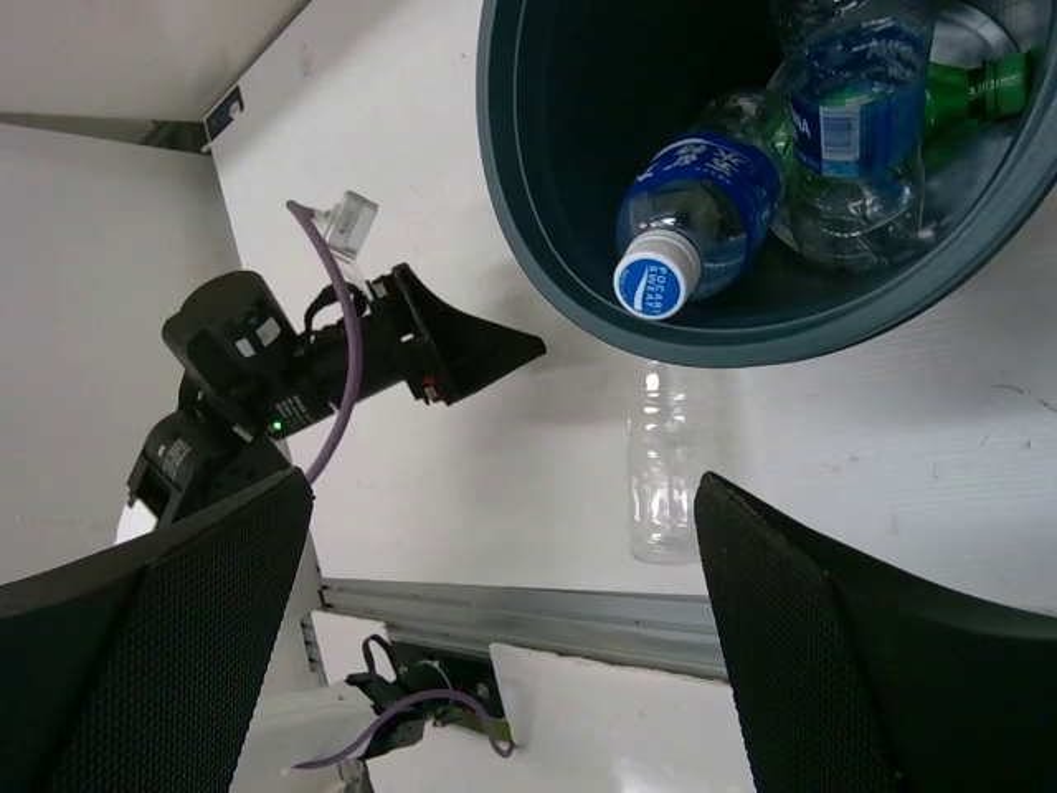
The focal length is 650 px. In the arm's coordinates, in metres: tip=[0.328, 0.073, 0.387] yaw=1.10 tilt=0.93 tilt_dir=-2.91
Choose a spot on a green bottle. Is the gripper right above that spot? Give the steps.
Green bottle: at (988, 91)
Spot straight below the gripper: (884, 338)
Offset right in the image ≈ 0.039 m
Offset up in the image ≈ 0.143 m
Image right, in the arm's axes = (cos(yaw), sin(yaw)) = (cos(1.10), sin(1.10)) = (0.454, 0.891)
Image up, in the arm's axes = (-sin(yaw), cos(yaw)) = (-0.891, 0.454)
Move = offset right × image right + offset up × image up = 0.039 × (0.454, 0.891) + 0.143 × (-0.891, 0.454) = (-0.110, 0.100) m
Target = tip + move = (0.328, 0.073) + (-0.110, 0.100) = (0.218, 0.173) m
Distance to move = √((-0.110)² + 0.100²) = 0.149 m
Lined up (within 0.02 m)? 0.149 ≥ 0.02, so no
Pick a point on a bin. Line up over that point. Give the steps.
Bin: at (588, 83)
Spot straight below the gripper: (884, 338)
Offset right in the image ≈ -0.115 m
Offset up in the image ≈ 0.138 m
Image right, in the arm's axes = (cos(yaw), sin(yaw)) = (cos(1.10), sin(1.10)) = (0.454, 0.891)
Image up, in the arm's axes = (-sin(yaw), cos(yaw)) = (-0.891, 0.454)
Move = offset right × image right + offset up × image up = -0.115 × (0.454, 0.891) + 0.138 × (-0.891, 0.454) = (-0.175, -0.040) m
Target = tip + move = (0.328, 0.073) + (-0.175, -0.040) = (0.153, 0.033) m
Distance to move = √((-0.175)² + (-0.040)²) = 0.180 m
Lined up before the move (within 0.02 m)? 0.180 ≥ 0.02, so no
